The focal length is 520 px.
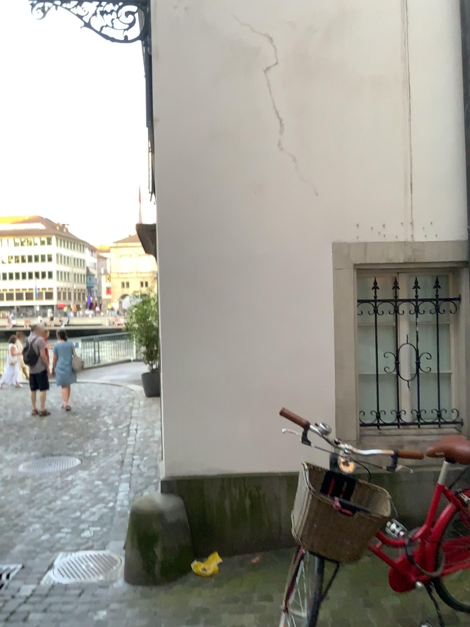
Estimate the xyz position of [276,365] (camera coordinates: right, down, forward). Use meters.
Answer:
(0.30, 0.40, 3.63)

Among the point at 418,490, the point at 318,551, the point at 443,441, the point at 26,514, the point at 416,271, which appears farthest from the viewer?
the point at 26,514

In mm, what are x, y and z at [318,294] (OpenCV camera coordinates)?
(586, -89, 3646)

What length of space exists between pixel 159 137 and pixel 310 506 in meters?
2.62

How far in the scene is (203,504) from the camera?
3592mm

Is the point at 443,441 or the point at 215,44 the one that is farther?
the point at 215,44

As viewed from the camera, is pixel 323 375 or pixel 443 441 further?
pixel 323 375

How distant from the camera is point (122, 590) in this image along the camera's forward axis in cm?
313

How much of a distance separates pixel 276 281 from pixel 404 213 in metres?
1.01

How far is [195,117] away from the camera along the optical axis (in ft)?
11.8

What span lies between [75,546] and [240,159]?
121 inches

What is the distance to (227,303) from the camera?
362 centimetres

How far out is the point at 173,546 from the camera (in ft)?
11.0

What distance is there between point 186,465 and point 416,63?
3.22m

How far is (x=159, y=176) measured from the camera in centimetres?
365

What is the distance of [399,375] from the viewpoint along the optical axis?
3.90m

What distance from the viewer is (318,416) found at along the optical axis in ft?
12.0

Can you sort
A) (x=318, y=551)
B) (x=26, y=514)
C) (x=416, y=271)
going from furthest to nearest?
(x=26, y=514) → (x=416, y=271) → (x=318, y=551)

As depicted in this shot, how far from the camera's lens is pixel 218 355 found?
3.63 m

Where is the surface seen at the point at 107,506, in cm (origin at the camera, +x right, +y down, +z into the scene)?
(-111, 176, 459)

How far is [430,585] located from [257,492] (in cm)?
133

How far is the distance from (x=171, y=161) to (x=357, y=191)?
4.27ft
